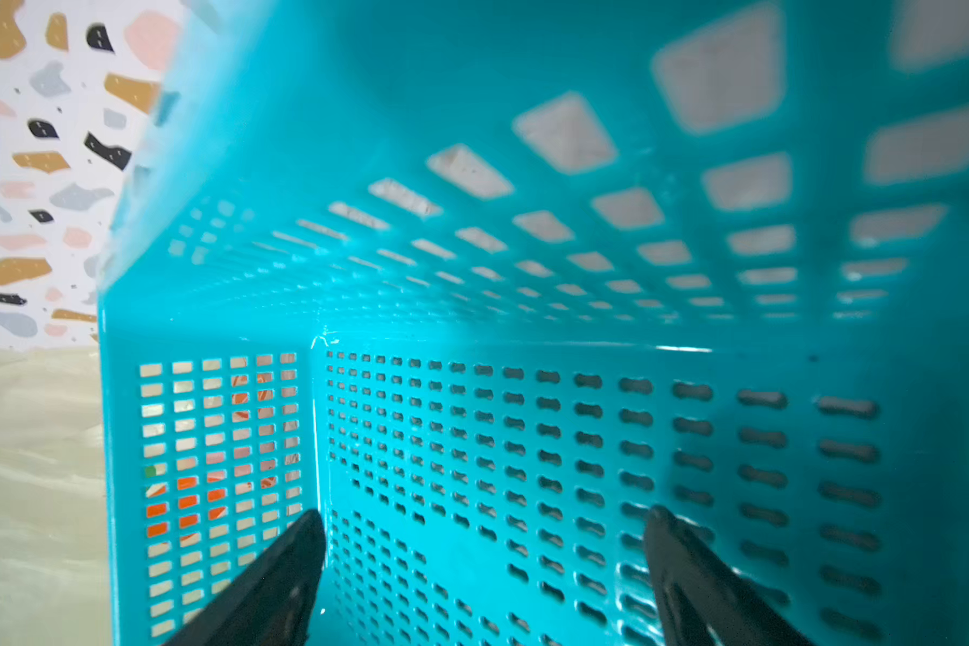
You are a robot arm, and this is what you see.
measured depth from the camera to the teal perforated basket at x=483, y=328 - 15.7 centimeters
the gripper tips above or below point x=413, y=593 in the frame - above
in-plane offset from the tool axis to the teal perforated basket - right 0.1 centimeters, up 1.4 centimeters
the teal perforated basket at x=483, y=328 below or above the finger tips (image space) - above
